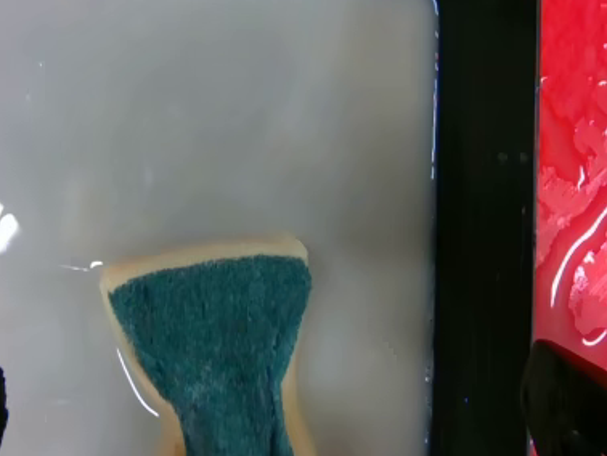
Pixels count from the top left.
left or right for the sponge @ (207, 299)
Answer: Looks like left.
